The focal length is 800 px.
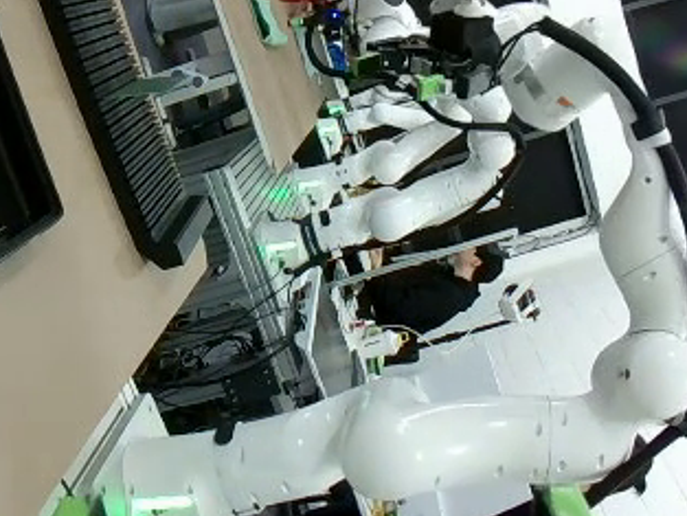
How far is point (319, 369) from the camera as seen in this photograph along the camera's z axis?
2.473m

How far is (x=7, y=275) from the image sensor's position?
0.599 metres

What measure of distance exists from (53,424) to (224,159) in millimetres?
1725

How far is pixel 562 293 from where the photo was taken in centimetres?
484.4

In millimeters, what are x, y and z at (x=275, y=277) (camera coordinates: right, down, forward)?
(-189, 55, 2206)

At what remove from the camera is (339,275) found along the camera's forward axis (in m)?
2.760

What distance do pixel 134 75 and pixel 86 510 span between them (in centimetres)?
90.2

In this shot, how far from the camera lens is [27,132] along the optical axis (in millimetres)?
635

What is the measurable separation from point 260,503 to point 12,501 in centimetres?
48.9

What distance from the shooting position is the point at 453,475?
2.790 ft

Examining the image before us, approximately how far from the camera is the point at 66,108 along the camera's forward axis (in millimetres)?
794

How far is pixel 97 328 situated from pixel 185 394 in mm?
1569

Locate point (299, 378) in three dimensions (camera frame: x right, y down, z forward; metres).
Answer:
(-0.129, 0.358, 2.331)

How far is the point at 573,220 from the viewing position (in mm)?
5411

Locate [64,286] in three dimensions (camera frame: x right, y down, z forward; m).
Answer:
(-0.253, 0.026, 0.692)

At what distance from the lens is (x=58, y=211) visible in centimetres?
64.9
